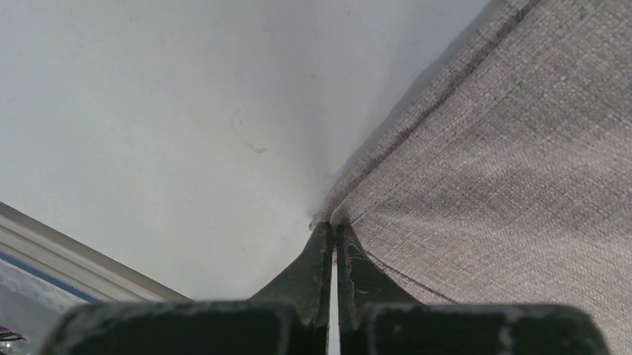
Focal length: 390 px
Is the napkin at (544, 196) to the gripper's left or to its right? Not visible? Then just say "none".
Answer: right
Find a metal rail and give the pixel. Not visible? Then just say "none".
Answer: (49, 241)
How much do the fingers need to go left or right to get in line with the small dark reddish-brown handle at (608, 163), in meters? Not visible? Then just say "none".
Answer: none
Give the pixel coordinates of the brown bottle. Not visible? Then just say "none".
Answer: none
